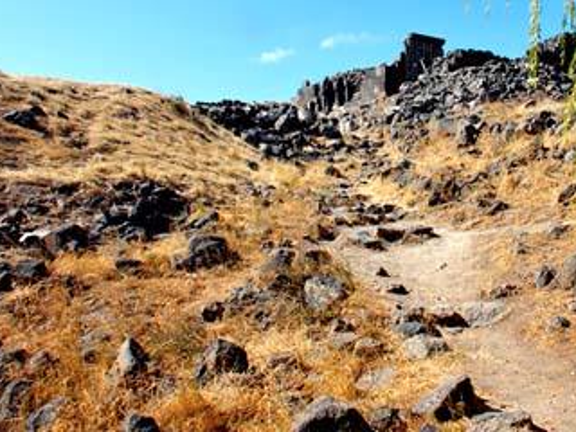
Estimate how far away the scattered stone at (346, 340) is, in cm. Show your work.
Edge pixels: (330, 339), (358, 338)
Actual size ≈ 32.0 cm
Size in the image = √((358 − 330)² + (339 − 338)²) = 28 px
Focal length ≈ 630 px
Distance = focal length × actual size ÷ size in the image = 630 × 32.0 ÷ 28 = 720.0 cm
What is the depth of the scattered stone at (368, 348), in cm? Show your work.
Edge pixels: (352, 349), (385, 349)
Actual size ≈ 36.7 cm
Size in the image = 385 − 352 = 33 px
Distance = focal length × actual size ÷ size in the image = 630 × 36.7 ÷ 33 = 700.6 cm
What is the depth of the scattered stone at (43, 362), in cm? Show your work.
Edge pixels: (28, 373), (51, 353)
Actual size ≈ 32.2 cm
Size in the image = √((51 − 28)² + (373 − 353)²) = 30 px
Distance = focal length × actual size ÷ size in the image = 630 × 32.2 ÷ 30 = 676.2 cm
